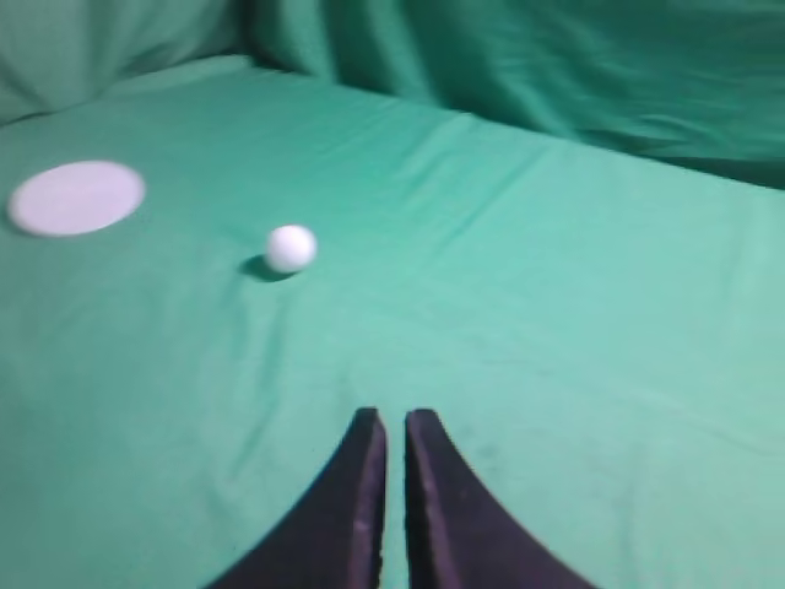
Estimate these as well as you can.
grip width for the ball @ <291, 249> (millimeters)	43
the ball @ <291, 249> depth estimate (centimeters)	50
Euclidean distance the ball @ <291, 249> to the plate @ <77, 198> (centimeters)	27
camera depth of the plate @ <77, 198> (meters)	0.62
